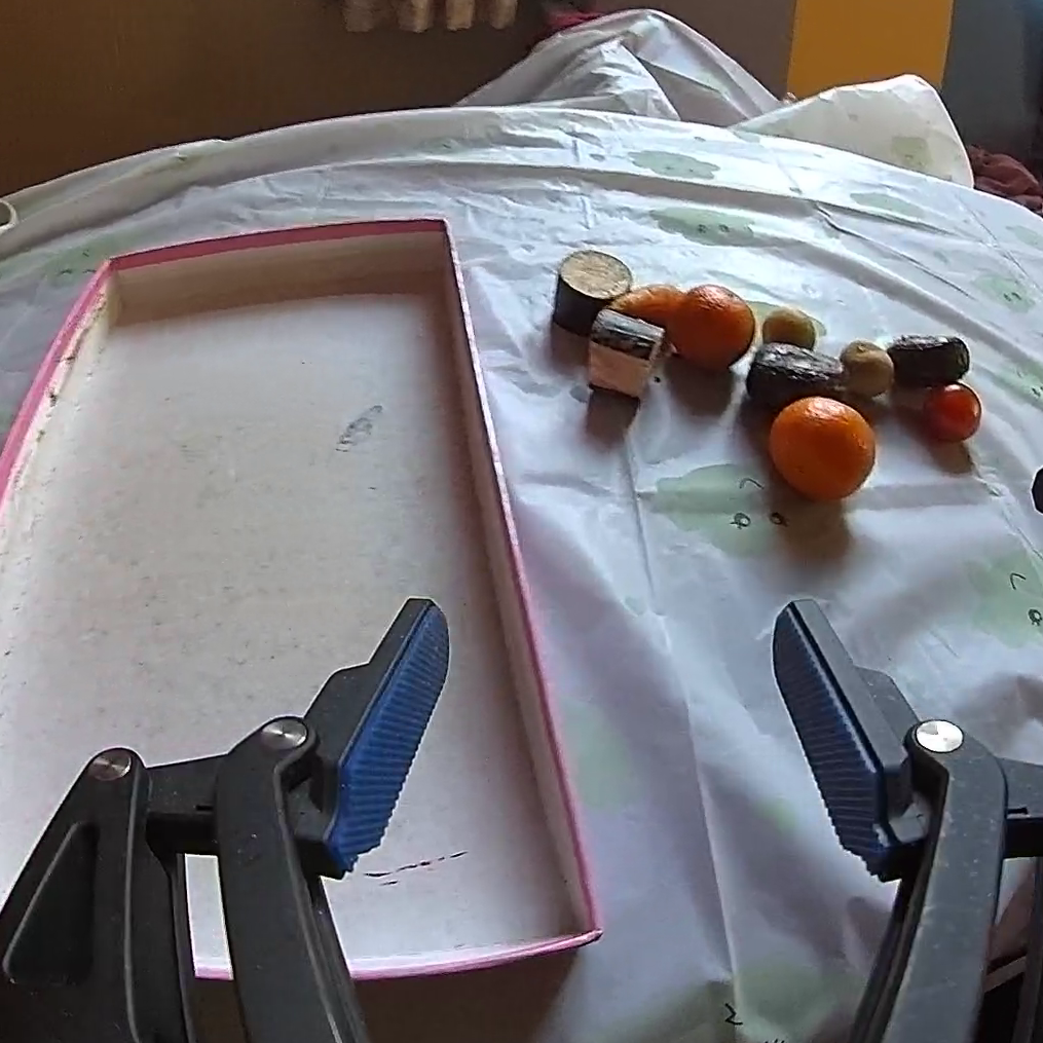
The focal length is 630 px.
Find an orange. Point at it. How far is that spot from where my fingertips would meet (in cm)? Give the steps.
Where the fingertips would meet: at (607, 603), depth ≈ 13.1 cm
Orange: at (819, 439), depth ≈ 21.6 cm
Forward = object depth − fingertip depth = 21.6 − 13.1 = 8.5 cm
Right of the fingertips ≈ 7.5 cm
Down from the fingertips ≈ -3.5 cm
Distance = √(forward² + right² + down²) = √(8.5² + 7.5² + (-3.5)²) = 11.9 cm
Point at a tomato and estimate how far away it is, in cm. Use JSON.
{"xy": [951, 411], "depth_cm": 26.1}
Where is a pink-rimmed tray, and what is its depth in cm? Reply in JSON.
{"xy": [249, 452], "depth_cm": 20.8}
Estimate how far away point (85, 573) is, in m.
0.159
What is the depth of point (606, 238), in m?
0.350
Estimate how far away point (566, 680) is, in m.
0.173
